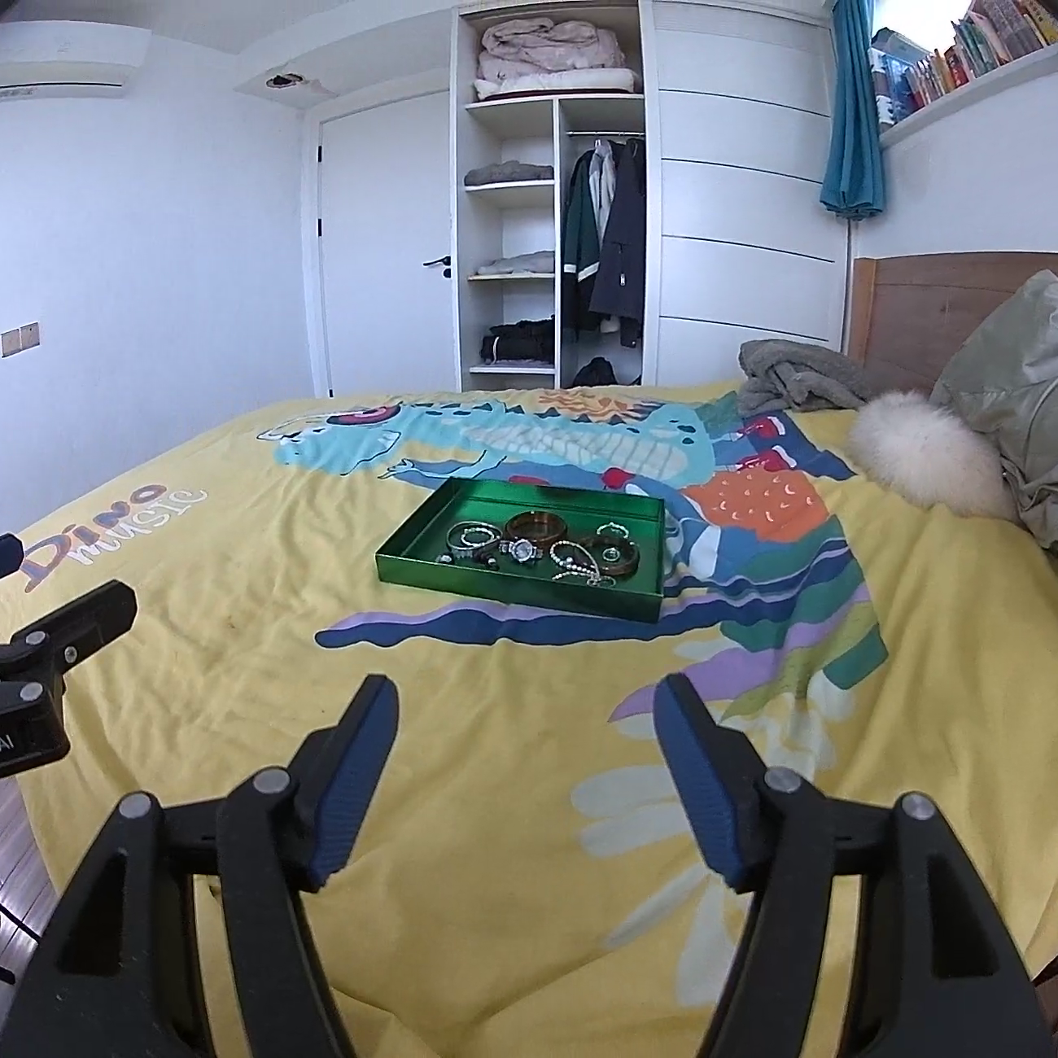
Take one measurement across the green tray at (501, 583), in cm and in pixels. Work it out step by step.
Actual size ≈ 31.3 cm
Edges: (401, 525), (664, 562)
Size in pixels = √((664 − 401)² + (562 − 525)²) = 266 px
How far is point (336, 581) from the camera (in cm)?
53.4
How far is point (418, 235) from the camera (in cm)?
211.7
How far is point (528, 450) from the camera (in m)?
0.876
